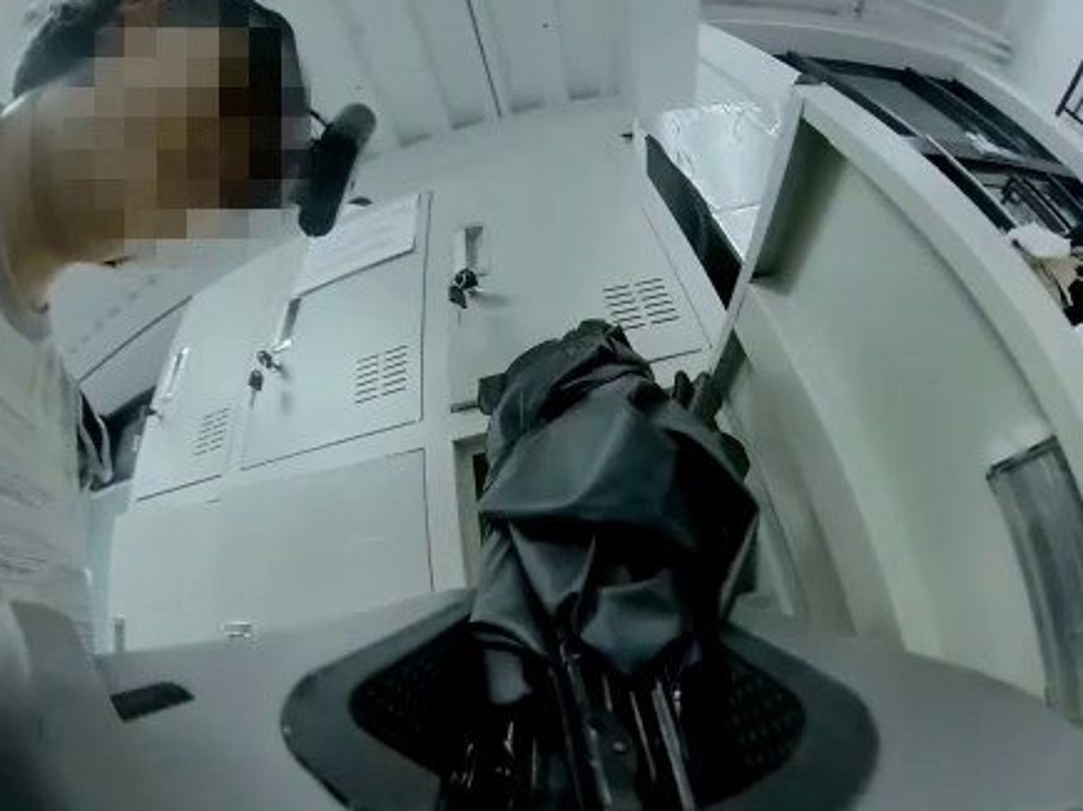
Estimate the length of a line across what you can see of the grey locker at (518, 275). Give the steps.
Real span ≈ 28.3 cm
Edges: (428, 297), (659, 243)
Apparent span = √((659 - 428)² + (297 - 243)²) = 237 px
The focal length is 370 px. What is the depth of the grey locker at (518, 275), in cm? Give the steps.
Depth = focal length × real span / apparent span = 370 × 28.3 / 237 = 44.2 cm
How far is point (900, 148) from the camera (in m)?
0.092
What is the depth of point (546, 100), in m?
1.305
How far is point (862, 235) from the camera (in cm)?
13.0
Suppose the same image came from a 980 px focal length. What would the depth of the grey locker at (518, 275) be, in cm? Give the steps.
Depth = focal length × real span / apparent span = 980 × 28.3 / 237 = 117.0 cm
